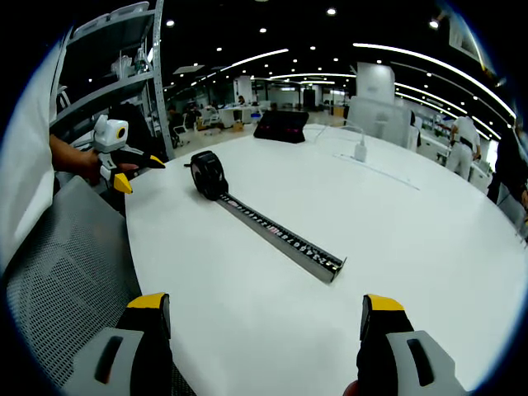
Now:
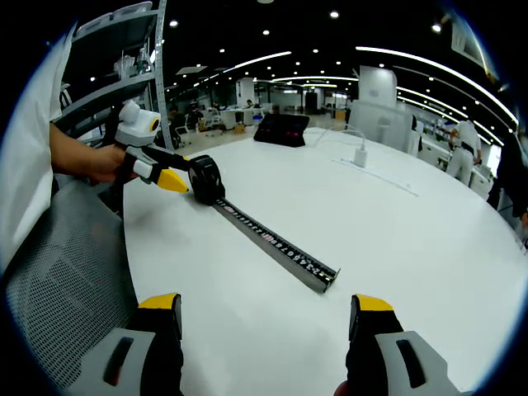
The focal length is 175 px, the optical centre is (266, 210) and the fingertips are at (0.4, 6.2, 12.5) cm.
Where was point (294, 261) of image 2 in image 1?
[300, 252]
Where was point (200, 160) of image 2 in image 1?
[202, 156]
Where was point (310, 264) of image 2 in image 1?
[316, 254]
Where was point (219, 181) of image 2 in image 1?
[222, 176]
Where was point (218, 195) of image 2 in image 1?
[221, 191]
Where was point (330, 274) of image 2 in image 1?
[336, 263]
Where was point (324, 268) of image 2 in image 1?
[331, 258]
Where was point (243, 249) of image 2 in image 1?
[248, 242]
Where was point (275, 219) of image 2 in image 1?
[279, 212]
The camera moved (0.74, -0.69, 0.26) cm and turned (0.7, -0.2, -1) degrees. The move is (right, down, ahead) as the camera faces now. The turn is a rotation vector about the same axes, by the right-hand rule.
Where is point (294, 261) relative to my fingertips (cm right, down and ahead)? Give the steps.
In image 1: (300, 252)
Lens distortion: small
With the camera's turn undone = (300, 252) rotated by (-0.7, 0.2, 1) degrees = (300, 255)
Parallax in x = 300 - 294 = 6 px, too small to triangulate
Depth by eye ~ 19.2 cm
Right of the camera ~ 3.2 cm
Down from the camera ~ 5.9 cm
Offset = (right, down, depth) - fingertips = (3.2, 5.9, 19.2) - (0.4, 6.2, 12.5) = (2.8, -0.3, 6.7) cm
If I closed now, would that point be between the fingertips? no
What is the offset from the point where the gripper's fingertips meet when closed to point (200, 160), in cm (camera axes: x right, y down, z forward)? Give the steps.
In image 1: (202, 156)
Lens distortion: small
With the camera's turn undone = (202, 156) rotated by (-0.7, 0.2, 1) degrees = (204, 157)
Parallax in x = 204 - 200 = 4 px, too small to triangulate
Depth by eye ~ 28.9 cm
Right of the camera ~ -11.9 cm
Down from the camera ~ -9.0 cm
Offset = (right, down, depth) - fingertips = (-11.9, -9.0, 28.9) - (0.4, 6.2, 12.5) = (-12.3, -15.2, 16.4) cm
If I closed now, would that point be between the fingertips? no
